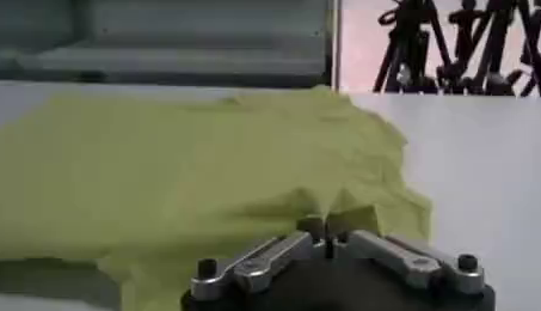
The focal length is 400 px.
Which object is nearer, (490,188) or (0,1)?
(490,188)

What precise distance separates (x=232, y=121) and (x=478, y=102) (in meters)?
0.374

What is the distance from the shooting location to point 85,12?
1.492 meters

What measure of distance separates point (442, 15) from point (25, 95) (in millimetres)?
1299

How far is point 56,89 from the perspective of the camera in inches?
27.72

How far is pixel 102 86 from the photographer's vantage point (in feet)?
2.328

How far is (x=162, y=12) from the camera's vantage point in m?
1.448

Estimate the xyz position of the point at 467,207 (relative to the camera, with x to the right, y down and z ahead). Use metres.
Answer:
(0.175, 0.046, 0.334)

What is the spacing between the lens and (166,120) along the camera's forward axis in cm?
55.3

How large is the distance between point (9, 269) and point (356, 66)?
1.296 metres

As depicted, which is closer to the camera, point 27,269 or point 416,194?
point 27,269

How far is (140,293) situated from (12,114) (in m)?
0.458

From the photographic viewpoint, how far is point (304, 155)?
17.30 inches

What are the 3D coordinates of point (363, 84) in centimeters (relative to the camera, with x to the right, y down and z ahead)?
(35.0, -26.6, 144.7)

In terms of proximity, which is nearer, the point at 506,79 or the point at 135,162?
the point at 135,162

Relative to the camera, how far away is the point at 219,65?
1127 mm

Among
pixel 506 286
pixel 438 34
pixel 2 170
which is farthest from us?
pixel 438 34

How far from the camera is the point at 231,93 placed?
0.660 meters

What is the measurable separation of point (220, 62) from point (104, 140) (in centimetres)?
67.5

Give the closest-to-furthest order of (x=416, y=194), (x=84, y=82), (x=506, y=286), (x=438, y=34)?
1. (x=506, y=286)
2. (x=416, y=194)
3. (x=438, y=34)
4. (x=84, y=82)

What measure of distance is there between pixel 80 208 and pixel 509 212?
1.228 feet

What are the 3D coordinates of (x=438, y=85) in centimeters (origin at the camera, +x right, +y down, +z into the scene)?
(49.8, -20.6, 111.4)

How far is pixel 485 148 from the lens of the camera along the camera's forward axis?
43.6 centimetres
